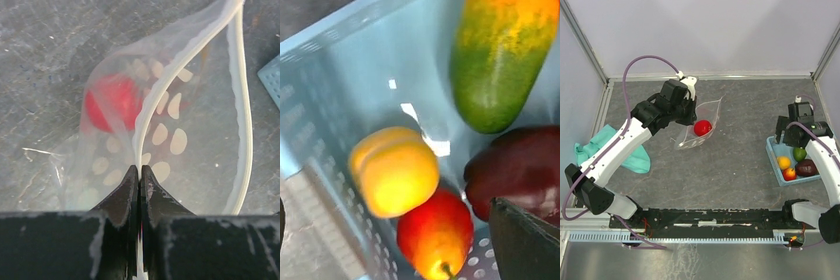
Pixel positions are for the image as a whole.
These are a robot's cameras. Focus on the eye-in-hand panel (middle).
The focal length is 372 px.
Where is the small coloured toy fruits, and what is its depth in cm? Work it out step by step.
Location: (504, 36)
Endpoints: (461, 17), (547, 55)
Apparent size = √((547 - 461)² + (55 - 17)²) = 94 px
True size ≈ 5.9 cm
Depth = focal length · true size / apparent size = 372 · 5.9 / 94 = 23.3 cm
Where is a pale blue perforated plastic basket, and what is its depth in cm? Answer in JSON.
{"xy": [313, 93], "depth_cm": 27.8}
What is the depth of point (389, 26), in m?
0.269
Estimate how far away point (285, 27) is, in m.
0.267
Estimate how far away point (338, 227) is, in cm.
22.5
